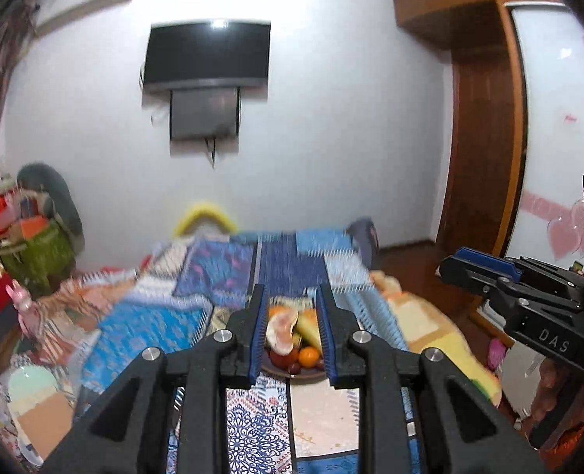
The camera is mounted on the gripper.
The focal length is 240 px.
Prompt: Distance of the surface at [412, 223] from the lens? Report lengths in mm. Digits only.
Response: 2059

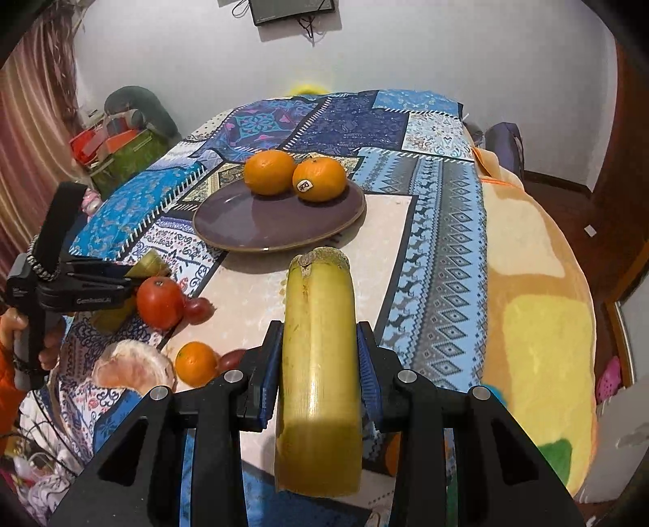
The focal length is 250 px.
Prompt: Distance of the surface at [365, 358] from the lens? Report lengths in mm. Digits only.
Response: 95

